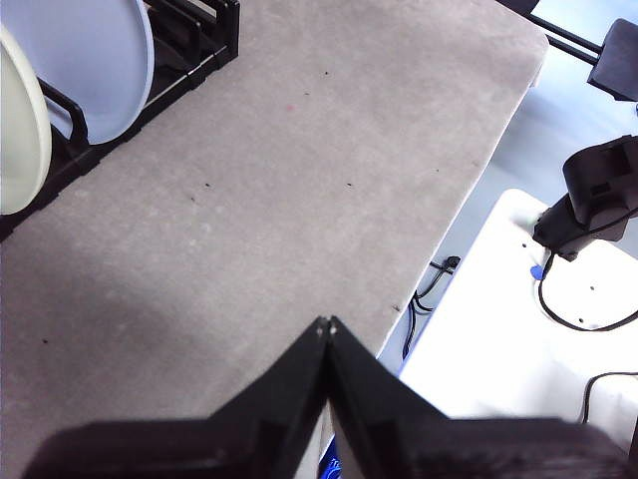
Along the viewing direction, how far away is the surface at column 389, row 280 (centimetres)? No need to be exact. Leave out the unit. Answer: 49
Along the viewing direction, how far away is the surface at column 441, row 224 (centimetres)? No need to be exact. Leave out the unit. Answer: 54
Along the viewing direction, how far away is the surface at column 562, row 147 (centimetres)? No need to be exact. Leave out the unit. Answer: 174
Along the viewing direction, how far away is the surface at column 37, row 279 (centimetres)? No need to be exact. Leave out the unit. Answer: 42
